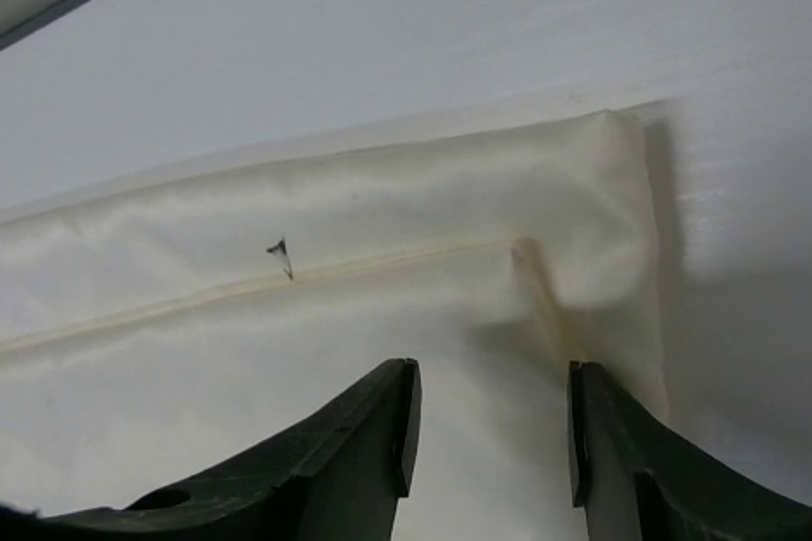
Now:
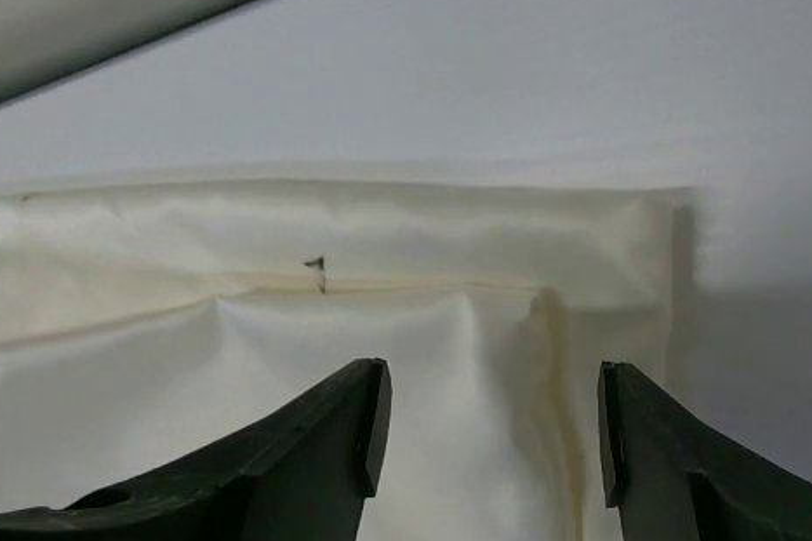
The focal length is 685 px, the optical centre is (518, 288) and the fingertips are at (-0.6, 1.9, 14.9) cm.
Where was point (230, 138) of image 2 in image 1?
[179, 126]
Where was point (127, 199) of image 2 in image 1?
[85, 213]
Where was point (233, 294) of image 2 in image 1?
[200, 293]
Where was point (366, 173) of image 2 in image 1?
[319, 143]
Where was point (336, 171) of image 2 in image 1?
[289, 146]
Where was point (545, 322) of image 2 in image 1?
[529, 278]
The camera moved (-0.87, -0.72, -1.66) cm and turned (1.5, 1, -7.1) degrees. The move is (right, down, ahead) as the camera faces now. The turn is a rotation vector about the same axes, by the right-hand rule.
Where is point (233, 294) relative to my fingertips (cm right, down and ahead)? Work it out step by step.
In image 1: (200, 293)
Lens distortion: small
Without the rotation = (200, 293) rotated by (-1.5, -1, 7.1) degrees = (186, 271)
Shift in x = 186 - 233 = -47 px
Pixels from centre = 186 - 518 = -332 px
Depth = (focal length × move right - pixels from centre × move ahead) / shift = (685 × (-0.87) - (-332) × (-1.66)) / (-47) = (-595.95 - 551.12) / (-47) = -1147.07 / (-47) = 24.4 cm
Right of the camera = (x - centre x) × depth / focal length = (233 - 518) × 24.4 / 685 = -10.2 cm
Down from the camera = (y - centre y) × depth / focal length = (294 - 288) × 24.4 / 685 = 0.2 cm
Offset = (right, down, depth) - fingertips = (-10.2, 0.2, 24.4) - (-0.6, 1.9, 14.9) = (-9.6, -1.7, 9.5) cm
Would the fingertips close on that exact spot? no
